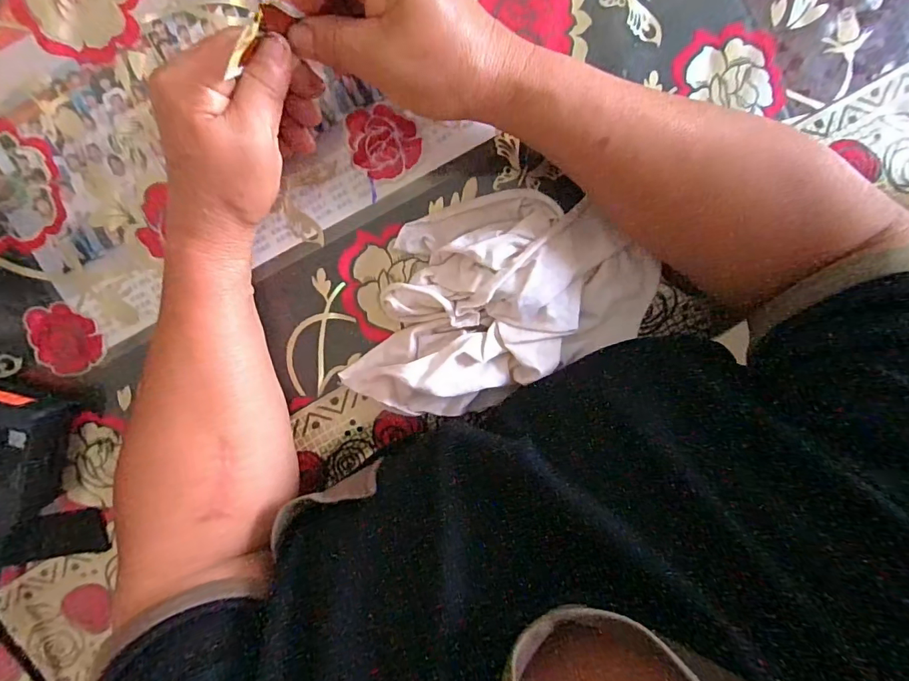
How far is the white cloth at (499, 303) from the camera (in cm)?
28.7
